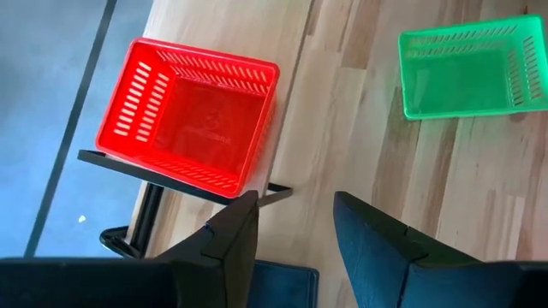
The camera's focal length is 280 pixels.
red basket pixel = (x=189, y=115)
